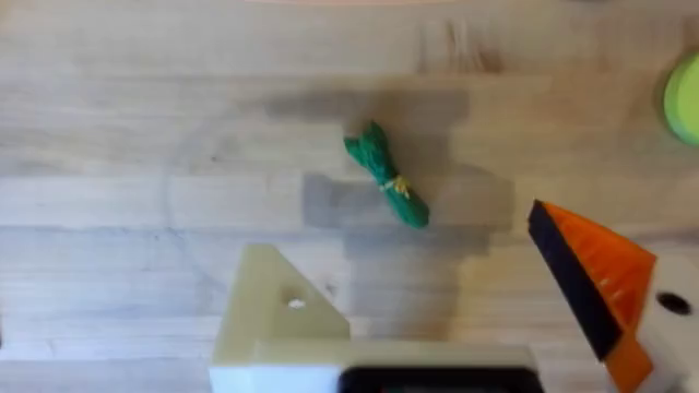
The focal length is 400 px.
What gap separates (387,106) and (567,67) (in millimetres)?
155

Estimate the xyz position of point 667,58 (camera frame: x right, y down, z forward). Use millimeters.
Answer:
(270, -119, 334)

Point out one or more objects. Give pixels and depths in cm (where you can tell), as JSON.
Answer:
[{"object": "holder", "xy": [277, 317]}, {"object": "vegetable", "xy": [384, 188], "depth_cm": 33.7}]

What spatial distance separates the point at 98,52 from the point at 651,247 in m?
0.517

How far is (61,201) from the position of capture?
0.363m

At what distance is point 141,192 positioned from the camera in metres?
0.360

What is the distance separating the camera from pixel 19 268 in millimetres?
375

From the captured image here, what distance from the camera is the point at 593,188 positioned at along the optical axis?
351 mm

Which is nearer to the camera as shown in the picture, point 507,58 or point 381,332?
point 507,58

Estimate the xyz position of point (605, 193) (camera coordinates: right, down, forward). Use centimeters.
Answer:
(22.9, -0.6, 35.1)

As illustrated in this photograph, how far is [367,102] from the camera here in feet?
1.126

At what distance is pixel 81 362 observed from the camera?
39.0 centimetres

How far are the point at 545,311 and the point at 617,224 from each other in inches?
4.00

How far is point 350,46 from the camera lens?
0.337 meters

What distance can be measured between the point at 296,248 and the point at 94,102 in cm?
21.8

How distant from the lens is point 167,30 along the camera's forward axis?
33.8 centimetres

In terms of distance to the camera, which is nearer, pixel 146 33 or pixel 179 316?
pixel 146 33
